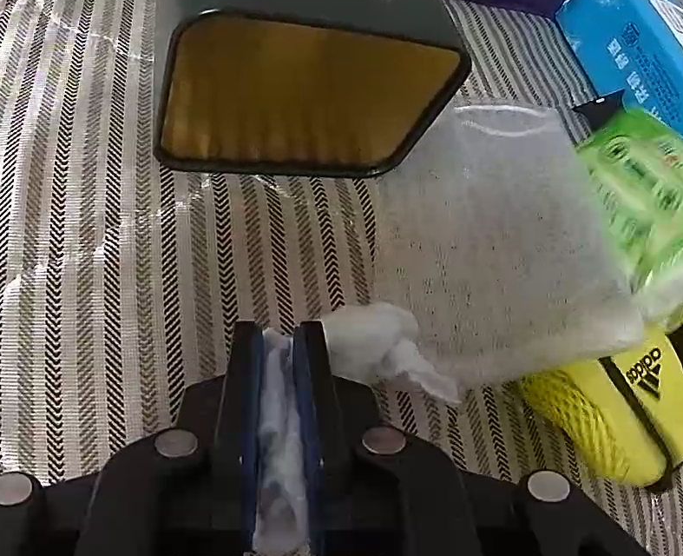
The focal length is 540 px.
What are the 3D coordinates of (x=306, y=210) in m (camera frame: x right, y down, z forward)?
(-0.011, -0.021, 0.166)

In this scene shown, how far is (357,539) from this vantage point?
72 mm

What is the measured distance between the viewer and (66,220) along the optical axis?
0.13 meters

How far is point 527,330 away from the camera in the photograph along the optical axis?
0.16 m

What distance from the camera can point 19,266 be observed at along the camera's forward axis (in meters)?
0.12

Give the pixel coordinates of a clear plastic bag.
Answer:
(491, 258)

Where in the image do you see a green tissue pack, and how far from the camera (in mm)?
[660,197], 160 mm

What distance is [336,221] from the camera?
0.17m

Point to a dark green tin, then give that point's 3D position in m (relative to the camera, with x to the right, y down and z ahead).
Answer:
(297,16), at (-0.009, -0.058, 0.109)

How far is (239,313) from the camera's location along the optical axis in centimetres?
14.5

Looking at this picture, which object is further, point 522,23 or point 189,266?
point 522,23

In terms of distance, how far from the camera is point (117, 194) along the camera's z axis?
0.470ft

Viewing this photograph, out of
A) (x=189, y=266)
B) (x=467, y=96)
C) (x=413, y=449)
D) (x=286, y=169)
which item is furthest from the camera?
(x=467, y=96)

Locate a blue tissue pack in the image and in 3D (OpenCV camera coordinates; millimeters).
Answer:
[666, 51], at (168, -105, 215)

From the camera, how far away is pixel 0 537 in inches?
2.24

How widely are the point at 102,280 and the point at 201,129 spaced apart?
5.0cm

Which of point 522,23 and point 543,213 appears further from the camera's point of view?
point 522,23

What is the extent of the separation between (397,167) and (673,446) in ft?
0.47

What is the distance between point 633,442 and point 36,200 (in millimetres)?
198

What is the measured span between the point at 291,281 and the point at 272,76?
5.9cm

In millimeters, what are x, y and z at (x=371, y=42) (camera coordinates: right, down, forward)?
(8, -56, 120)
